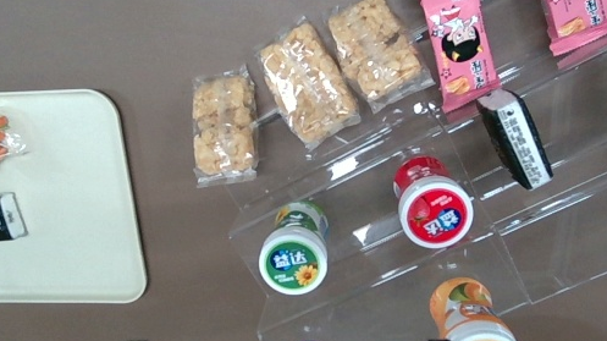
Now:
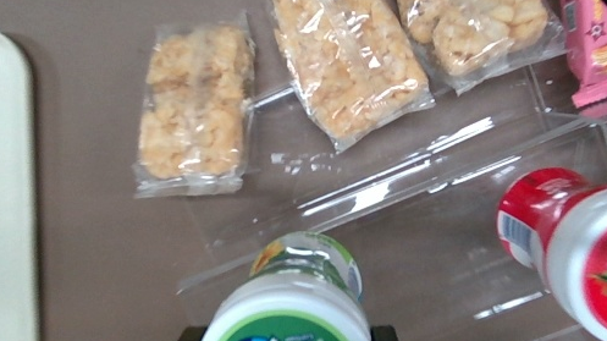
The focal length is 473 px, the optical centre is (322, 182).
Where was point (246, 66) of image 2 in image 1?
[250, 99]
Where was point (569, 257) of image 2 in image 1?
[402, 210]
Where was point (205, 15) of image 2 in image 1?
[221, 67]
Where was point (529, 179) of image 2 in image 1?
[407, 164]
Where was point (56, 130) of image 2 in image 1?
[139, 146]
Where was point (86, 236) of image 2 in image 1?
[165, 208]
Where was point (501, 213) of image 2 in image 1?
[394, 183]
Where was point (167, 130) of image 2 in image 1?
[210, 146]
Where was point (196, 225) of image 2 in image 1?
[232, 196]
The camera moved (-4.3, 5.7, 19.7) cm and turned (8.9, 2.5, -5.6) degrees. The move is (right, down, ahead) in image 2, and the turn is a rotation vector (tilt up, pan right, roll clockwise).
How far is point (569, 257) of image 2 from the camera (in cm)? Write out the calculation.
Match in image 1: (402, 210)
Lens distortion: small
With the camera's turn undone = (402, 210) rotated by (-8.9, -2.5, 5.6) degrees = (376, 291)
Disparity in x = 376 - 569 = -193 px
Pixels from centre = 376 - 322 = 54 px
Depth = (focal length * move right - pixels from centre * move ahead) / disparity = (473 * (-4.3) - 54 * 19.7) / (-193) = (-2033.9 - 1063.8) / (-193) = -3097.7 / (-193) = 16.1 cm
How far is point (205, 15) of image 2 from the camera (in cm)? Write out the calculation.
Match in image 1: (221, 67)
Lens distortion: small
With the camera's turn undone = (221, 67) rotated by (-8.9, -2.5, 5.6) degrees = (210, 132)
Disparity in y = 132 - 15 = 117 px
Pixels from centre = 132 - 182 = -50 px
Depth = (focal length * move down - pixels from centre * move ahead) / disparity = (473 * 5.7 - (-50) * 19.7) / 117 = (2696.1 - (-985)) / 117 = 3681.1 / 117 = 31.5 cm
